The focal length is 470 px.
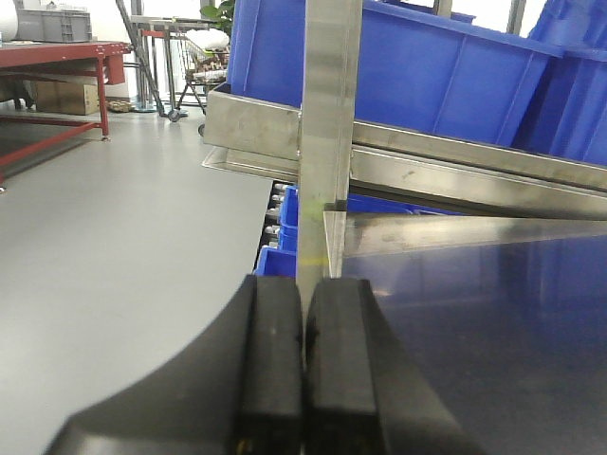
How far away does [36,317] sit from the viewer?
151.9 centimetres

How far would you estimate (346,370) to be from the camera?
8.2 centimetres

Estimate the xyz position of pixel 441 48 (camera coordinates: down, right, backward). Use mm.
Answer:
(-220, 205, -653)

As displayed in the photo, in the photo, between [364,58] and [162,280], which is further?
[162,280]

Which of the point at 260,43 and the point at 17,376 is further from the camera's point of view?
the point at 17,376

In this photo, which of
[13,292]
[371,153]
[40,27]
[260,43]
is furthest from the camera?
[40,27]

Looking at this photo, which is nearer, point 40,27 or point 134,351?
point 134,351

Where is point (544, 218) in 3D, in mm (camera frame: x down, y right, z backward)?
(15, 327, -615)

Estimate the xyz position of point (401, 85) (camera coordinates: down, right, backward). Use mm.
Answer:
(-175, 156, -676)

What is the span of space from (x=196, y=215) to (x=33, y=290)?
86.8cm

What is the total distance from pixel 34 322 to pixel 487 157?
4.748 ft

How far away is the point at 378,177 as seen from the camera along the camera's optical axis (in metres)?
0.585

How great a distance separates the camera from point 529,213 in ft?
2.017

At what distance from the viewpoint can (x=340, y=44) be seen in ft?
1.700

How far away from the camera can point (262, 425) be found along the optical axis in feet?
0.241

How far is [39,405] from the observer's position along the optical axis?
1177 mm

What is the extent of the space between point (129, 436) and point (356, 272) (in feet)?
1.217

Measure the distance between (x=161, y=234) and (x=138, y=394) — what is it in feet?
7.067

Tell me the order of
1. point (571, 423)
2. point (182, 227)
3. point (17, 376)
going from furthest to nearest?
point (182, 227), point (17, 376), point (571, 423)

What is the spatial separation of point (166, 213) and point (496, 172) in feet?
6.544

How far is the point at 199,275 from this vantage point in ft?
5.941

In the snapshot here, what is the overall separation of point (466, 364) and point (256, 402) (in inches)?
10.59

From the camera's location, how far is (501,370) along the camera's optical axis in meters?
0.305
